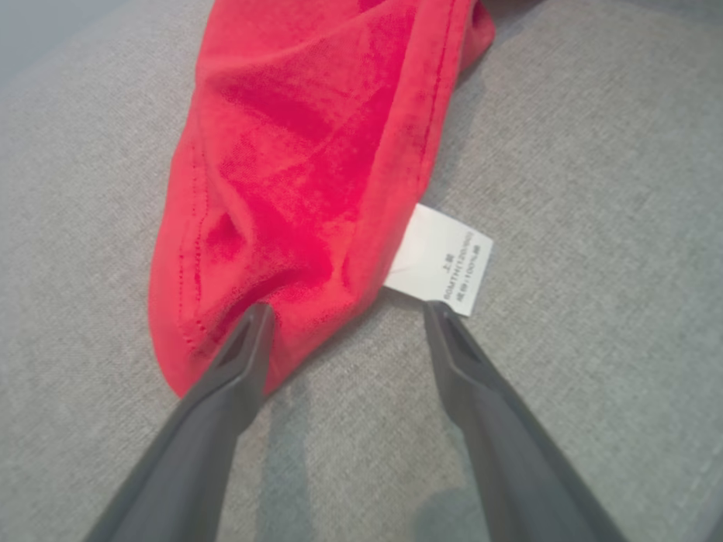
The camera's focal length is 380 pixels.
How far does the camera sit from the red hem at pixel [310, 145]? Depth: 12.3 cm.
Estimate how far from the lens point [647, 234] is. I'd say 12.8 cm.
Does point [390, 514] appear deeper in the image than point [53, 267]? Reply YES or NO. NO
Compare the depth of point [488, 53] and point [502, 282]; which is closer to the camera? Pretty sure it's point [502, 282].
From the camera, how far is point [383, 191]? The camera is 11.1 cm from point [383, 191].
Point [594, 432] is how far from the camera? The camera is 10.9 cm from point [594, 432].
